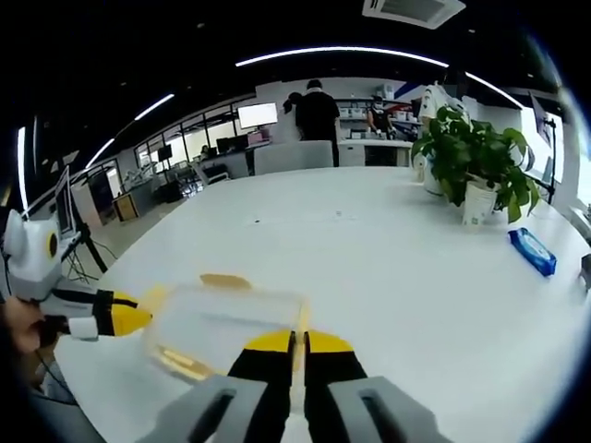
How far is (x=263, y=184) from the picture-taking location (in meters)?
0.855

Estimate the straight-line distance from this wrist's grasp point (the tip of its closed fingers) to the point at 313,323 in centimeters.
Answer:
11.0

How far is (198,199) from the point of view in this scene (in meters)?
0.826

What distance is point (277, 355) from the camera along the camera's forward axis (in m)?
0.079

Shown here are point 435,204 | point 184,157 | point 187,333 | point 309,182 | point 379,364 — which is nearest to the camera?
point 379,364

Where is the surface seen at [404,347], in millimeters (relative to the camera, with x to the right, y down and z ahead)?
(122, 127, 169)

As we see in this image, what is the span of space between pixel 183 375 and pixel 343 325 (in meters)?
0.209

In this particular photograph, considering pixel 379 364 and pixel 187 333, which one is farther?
pixel 187 333

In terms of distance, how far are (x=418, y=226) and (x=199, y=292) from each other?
47.0 cm

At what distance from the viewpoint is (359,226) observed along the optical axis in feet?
1.364

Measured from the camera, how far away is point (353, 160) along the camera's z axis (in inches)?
90.12

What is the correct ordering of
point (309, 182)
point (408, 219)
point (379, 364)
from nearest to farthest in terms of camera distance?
point (379, 364)
point (408, 219)
point (309, 182)

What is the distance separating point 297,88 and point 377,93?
170.7 centimetres

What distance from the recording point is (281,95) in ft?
10.990

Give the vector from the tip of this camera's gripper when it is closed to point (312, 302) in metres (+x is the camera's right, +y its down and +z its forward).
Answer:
(0.011, 0.036, 0.127)

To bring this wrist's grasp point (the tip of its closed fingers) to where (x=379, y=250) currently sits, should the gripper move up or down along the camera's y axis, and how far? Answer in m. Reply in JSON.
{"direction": "up", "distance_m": 0.028}

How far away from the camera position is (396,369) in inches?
5.84

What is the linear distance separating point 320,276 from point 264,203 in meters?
0.390

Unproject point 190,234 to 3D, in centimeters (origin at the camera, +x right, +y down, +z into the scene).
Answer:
(-30.1, -0.2, 49.5)

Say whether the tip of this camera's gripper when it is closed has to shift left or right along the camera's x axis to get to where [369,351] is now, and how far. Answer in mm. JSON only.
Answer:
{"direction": "right", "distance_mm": 70}

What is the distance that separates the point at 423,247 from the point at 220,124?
473.8cm

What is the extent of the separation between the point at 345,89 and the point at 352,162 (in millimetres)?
2336

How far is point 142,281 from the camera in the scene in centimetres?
33.0

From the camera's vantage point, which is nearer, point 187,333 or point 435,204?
point 187,333

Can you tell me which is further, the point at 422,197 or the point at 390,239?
the point at 422,197

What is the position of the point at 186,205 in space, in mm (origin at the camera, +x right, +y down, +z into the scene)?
(-500, -138, 779)

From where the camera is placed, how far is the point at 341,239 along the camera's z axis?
382 mm
